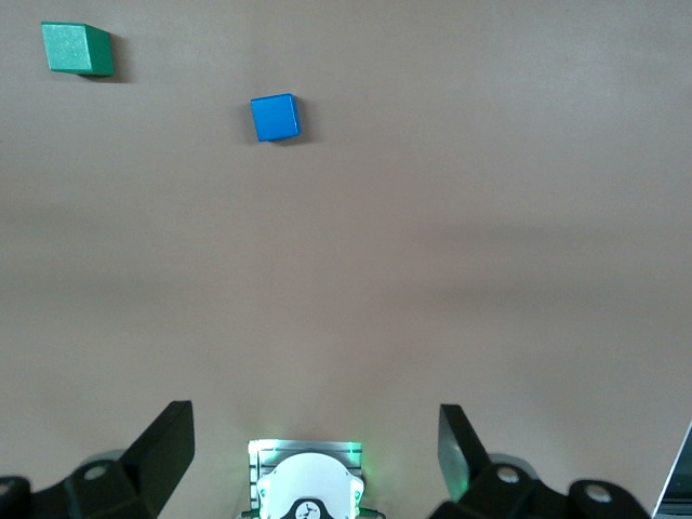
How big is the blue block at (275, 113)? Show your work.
Actual span: about 5.0 cm
Endpoints: (272, 95), (280, 139)
Span in pixels = sqrt((280 - 272)^2 + (139 - 95)^2) = 45 px
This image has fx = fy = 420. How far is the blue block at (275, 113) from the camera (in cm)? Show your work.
Distance from the camera = focal length * actual span / span in pixels = 420 * 5.0 / 45 = 46.7 cm
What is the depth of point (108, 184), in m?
0.562
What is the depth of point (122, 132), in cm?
54.1
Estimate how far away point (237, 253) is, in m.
0.598
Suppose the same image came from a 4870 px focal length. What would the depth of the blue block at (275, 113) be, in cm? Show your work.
Distance from the camera = focal length * actual span / span in pixels = 4870 * 5.0 / 45 = 541.1 cm
